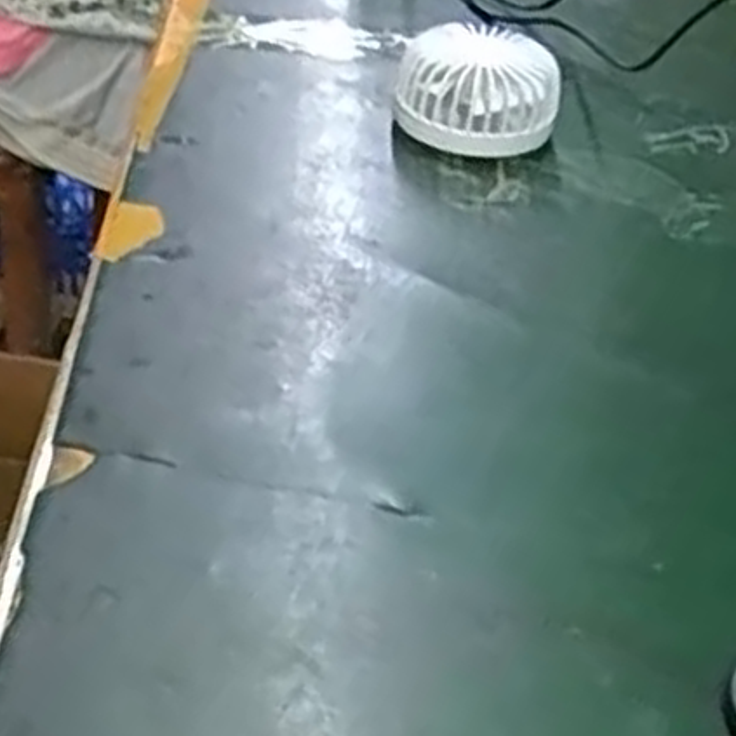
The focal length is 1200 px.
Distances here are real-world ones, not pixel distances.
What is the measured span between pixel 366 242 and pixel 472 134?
0.10 m

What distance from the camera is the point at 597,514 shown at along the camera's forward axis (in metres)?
0.45

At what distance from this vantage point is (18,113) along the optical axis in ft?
3.08

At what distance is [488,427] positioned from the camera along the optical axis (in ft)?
1.57

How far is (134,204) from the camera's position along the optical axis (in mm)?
572

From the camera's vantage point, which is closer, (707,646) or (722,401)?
(707,646)

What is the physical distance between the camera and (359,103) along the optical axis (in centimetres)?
69.5

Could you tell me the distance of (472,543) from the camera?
43.3 cm

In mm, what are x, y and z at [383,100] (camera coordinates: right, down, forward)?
(9, -154, 689)

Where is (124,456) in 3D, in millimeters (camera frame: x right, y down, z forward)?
(-91, 33, 446)

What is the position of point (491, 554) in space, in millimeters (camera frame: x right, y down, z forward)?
(44, 67, 430)

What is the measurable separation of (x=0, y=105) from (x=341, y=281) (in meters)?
0.50

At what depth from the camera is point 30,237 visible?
101.6cm

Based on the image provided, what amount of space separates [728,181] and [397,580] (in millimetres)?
349

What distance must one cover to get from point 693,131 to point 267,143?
0.25 m

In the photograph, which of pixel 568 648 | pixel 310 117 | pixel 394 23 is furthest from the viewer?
pixel 394 23

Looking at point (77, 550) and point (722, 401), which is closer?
point (77, 550)

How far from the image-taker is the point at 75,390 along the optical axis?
1.555 ft

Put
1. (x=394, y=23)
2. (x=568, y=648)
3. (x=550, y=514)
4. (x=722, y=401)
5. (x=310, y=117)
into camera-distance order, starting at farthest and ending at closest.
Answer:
1. (x=394, y=23)
2. (x=310, y=117)
3. (x=722, y=401)
4. (x=550, y=514)
5. (x=568, y=648)

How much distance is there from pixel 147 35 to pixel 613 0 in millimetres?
378

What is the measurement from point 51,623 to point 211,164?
0.30 m

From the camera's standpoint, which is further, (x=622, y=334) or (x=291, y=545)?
(x=622, y=334)

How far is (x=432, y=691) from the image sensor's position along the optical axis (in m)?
0.39
